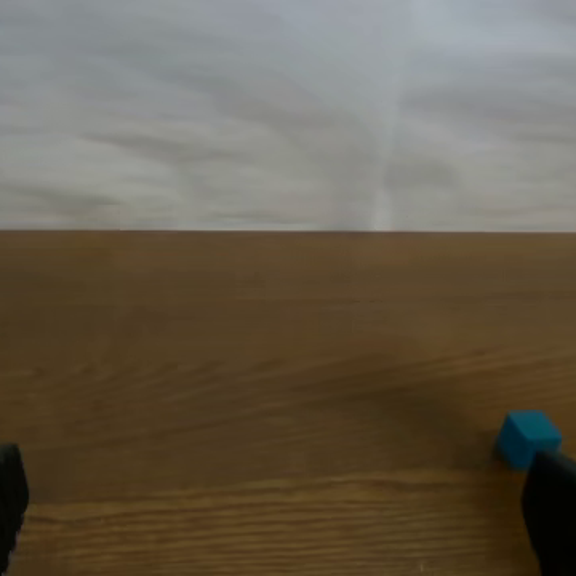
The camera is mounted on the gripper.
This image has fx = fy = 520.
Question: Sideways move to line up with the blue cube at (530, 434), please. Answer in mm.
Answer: right by 157 mm

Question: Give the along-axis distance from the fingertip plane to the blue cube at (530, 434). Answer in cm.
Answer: 19.6 cm

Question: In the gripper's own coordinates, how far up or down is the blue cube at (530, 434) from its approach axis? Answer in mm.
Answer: down by 158 mm

